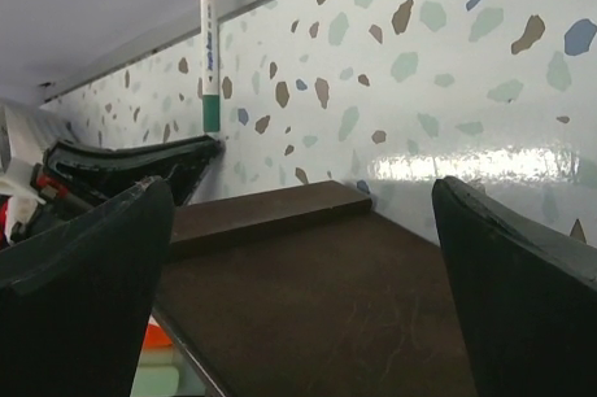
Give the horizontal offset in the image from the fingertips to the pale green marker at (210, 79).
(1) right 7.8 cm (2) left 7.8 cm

(2)

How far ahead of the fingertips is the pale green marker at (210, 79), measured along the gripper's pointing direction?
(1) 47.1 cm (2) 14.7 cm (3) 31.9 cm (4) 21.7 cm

(4)

